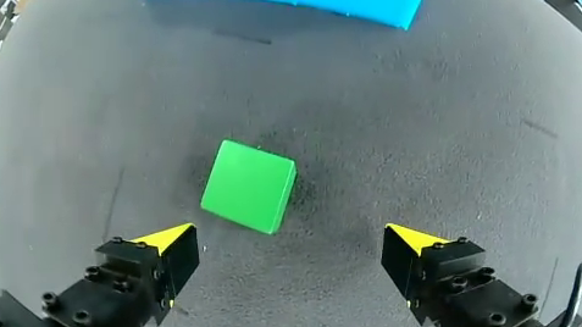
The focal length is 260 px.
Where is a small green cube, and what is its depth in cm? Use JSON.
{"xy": [251, 179], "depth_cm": 9.2}
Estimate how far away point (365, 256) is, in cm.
10.7
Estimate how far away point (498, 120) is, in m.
0.122
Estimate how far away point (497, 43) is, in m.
0.137
